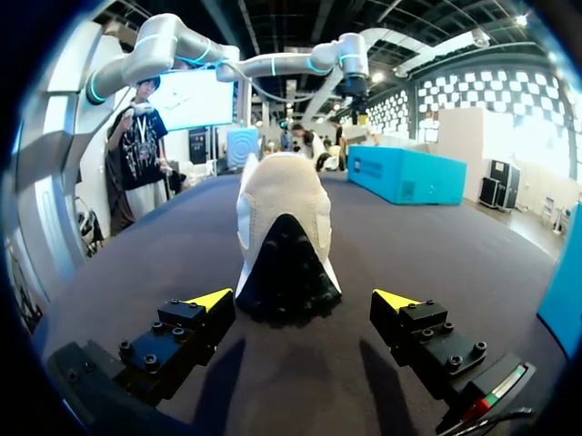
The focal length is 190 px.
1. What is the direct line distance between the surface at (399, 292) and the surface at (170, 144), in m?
Around 4.368 metres.
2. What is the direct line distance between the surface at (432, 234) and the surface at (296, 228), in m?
Around 0.286 metres.
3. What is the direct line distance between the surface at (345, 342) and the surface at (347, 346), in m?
Around 0.004 metres.
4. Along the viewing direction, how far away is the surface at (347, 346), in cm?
Around 11.6 centimetres.
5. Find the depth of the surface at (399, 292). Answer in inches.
Around 6.5 inches.
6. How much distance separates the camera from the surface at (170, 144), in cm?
Around 301.1 centimetres.
